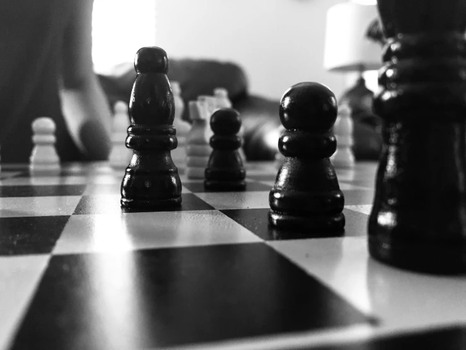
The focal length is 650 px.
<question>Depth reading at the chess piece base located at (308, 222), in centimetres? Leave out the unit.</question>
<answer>15.9</answer>
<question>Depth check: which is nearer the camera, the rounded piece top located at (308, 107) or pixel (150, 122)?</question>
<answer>rounded piece top located at (308, 107)</answer>
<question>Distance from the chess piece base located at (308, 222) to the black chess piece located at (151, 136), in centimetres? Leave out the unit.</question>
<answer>5.3</answer>
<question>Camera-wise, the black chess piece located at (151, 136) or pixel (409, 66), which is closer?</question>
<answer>pixel (409, 66)</answer>
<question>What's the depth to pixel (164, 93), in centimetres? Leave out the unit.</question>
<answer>18.3</answer>
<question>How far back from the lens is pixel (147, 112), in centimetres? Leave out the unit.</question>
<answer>18.2</answer>
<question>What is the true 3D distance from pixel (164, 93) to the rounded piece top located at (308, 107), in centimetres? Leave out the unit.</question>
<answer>4.6</answer>
